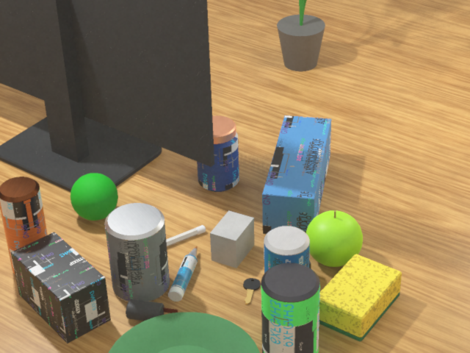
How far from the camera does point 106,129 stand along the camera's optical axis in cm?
161.6

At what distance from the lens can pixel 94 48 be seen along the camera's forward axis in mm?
1429

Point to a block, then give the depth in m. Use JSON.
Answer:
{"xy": [232, 239], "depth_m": 1.318}

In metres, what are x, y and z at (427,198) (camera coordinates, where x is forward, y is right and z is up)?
(1.459, 0.276, -0.031)

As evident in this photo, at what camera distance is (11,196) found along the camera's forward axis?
4.130ft

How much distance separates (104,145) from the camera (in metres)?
1.58

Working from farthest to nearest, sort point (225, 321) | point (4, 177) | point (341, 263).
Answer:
1. point (4, 177)
2. point (341, 263)
3. point (225, 321)

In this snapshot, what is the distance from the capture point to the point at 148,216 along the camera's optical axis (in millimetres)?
1258

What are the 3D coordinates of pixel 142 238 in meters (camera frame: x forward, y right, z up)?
(1.229, -0.112, -0.075)

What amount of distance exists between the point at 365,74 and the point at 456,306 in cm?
59.5

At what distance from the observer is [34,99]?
1718 mm

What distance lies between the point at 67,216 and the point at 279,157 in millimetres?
314

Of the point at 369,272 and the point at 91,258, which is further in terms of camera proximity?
the point at 91,258

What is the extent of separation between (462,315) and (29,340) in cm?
53.4

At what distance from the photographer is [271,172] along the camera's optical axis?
1403mm

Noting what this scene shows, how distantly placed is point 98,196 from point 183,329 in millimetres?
259

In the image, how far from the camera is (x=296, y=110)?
5.466ft

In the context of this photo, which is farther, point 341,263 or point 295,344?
point 341,263

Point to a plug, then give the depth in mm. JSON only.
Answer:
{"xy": [145, 309], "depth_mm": 1251}
